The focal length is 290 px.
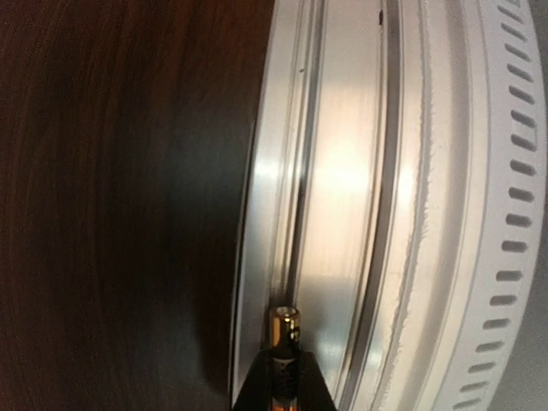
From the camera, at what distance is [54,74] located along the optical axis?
3.46 inches

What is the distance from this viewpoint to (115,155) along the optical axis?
92 mm

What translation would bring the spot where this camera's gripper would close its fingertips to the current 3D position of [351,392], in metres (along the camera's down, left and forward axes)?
(0.019, -0.027, 0.006)

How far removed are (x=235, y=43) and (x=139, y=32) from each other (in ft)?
0.133

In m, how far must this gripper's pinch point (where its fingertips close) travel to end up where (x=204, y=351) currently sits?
0.030

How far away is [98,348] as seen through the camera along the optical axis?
97mm

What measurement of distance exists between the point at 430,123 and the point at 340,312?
0.075m

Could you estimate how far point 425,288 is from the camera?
96mm

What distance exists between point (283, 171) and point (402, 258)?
0.168 feet

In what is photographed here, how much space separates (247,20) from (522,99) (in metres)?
0.121

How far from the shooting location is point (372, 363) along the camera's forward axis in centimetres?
9.8

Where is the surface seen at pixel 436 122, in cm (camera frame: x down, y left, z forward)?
(-3.4, -5.6, 9.1)

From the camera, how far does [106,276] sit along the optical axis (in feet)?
0.311

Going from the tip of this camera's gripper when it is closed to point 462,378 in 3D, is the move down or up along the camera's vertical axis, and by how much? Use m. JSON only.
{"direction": "down", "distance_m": 0.022}

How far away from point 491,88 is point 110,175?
0.505ft

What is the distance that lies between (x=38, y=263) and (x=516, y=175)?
207 mm

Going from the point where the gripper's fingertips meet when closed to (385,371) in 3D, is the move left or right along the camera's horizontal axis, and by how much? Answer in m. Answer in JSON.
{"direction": "right", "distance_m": 0.040}

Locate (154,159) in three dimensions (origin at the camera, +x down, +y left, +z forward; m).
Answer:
(-0.019, 0.044, 0.092)

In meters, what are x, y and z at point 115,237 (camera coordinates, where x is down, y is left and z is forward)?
(0.008, 0.061, 0.094)

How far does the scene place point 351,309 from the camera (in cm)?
9.6

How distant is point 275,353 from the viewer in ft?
0.291

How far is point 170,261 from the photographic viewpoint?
0.311 ft
